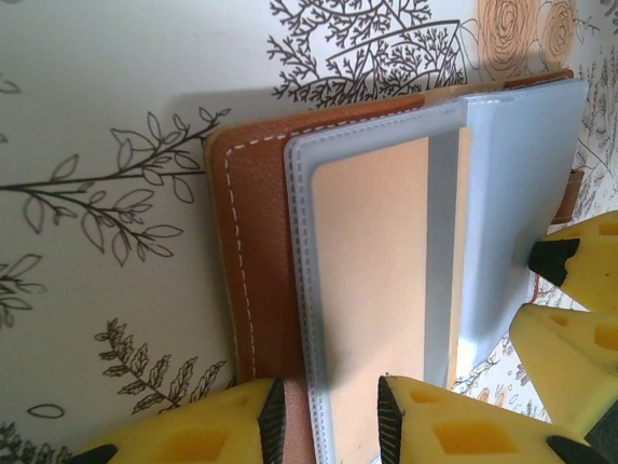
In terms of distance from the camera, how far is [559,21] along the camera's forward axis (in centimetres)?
15.3

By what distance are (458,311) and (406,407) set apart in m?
0.07

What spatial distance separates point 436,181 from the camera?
0.11 metres

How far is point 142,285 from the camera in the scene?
0.07 metres

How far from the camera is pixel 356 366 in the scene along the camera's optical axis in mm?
101

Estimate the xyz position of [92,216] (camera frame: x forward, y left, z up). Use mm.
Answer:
(64, 33, 2)

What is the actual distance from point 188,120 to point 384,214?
4.6 centimetres

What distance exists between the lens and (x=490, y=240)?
0.13m

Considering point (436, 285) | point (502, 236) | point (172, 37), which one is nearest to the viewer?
point (172, 37)

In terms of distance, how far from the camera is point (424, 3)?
102 millimetres

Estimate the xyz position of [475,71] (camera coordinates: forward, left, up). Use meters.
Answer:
(0.123, -0.049, 0.048)

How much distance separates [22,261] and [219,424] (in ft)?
0.13

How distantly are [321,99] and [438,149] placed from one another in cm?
3.3

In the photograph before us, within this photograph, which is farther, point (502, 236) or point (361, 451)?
point (502, 236)

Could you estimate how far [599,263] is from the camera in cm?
15.7

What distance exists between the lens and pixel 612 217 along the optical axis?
0.16m

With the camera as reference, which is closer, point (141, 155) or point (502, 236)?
point (141, 155)

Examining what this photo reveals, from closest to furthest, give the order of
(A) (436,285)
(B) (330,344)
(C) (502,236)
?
(B) (330,344) < (A) (436,285) < (C) (502,236)

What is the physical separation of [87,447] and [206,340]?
0.03 metres

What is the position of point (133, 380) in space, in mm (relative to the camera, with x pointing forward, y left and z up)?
(74, 31, -26)

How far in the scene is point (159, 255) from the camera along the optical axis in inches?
2.85

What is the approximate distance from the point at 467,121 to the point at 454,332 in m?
0.07

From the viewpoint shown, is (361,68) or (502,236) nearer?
(361,68)
